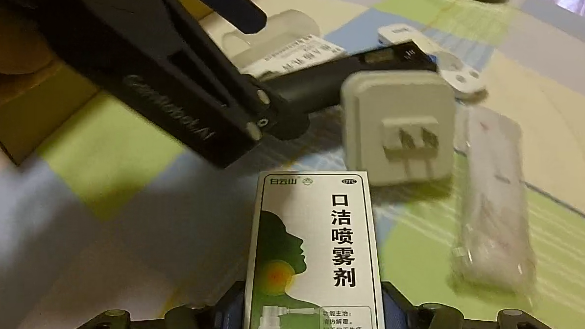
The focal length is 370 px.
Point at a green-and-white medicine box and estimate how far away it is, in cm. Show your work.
Pixel: (313, 311)
Opposite edges: (246, 282), (379, 281)
Apparent span = √((379 - 246)² + (282 - 281)²) = 133 px
Real span ≈ 4.8 cm
Distance from the camera = focal length · real span / apparent span = 370 · 4.8 / 133 = 13.4 cm
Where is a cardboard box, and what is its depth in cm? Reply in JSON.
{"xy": [21, 122], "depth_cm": 22.0}
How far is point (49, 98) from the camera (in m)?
0.237
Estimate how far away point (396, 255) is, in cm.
19.1
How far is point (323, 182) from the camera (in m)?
0.160
